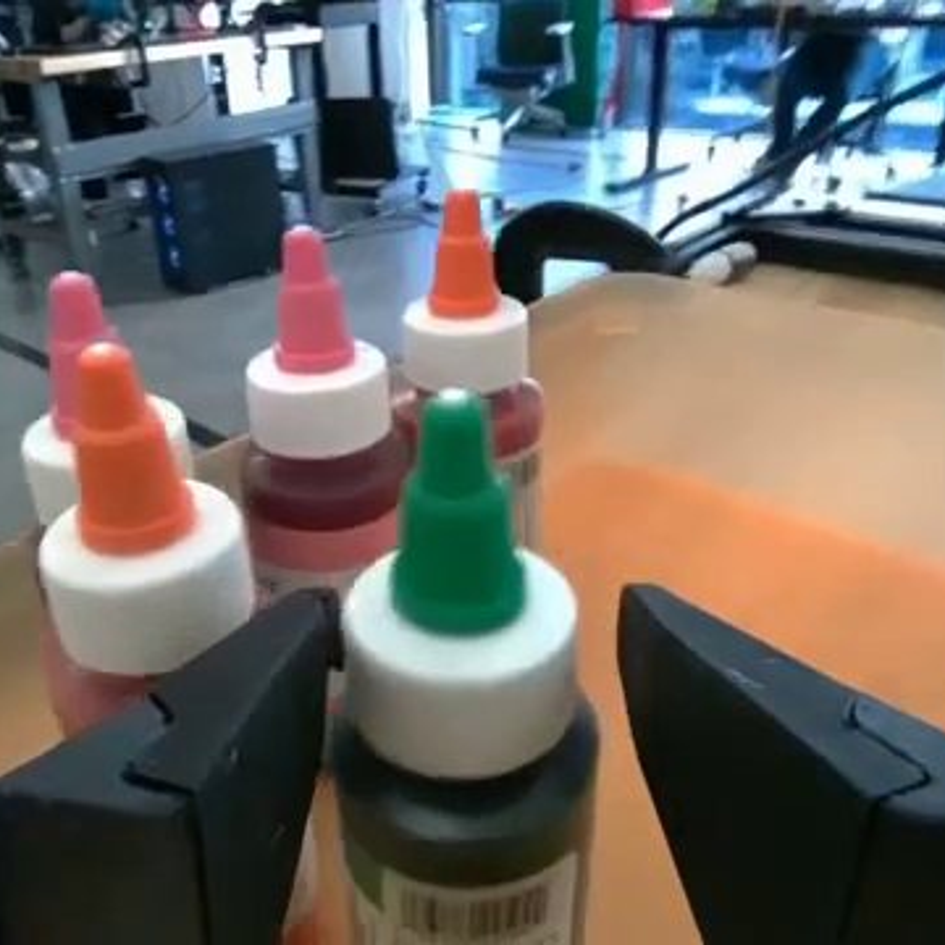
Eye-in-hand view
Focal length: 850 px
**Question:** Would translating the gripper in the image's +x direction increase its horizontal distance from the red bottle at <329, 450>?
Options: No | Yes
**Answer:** Yes

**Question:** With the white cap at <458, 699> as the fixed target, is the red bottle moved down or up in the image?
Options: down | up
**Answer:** down

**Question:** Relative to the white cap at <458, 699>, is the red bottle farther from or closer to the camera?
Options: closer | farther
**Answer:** farther

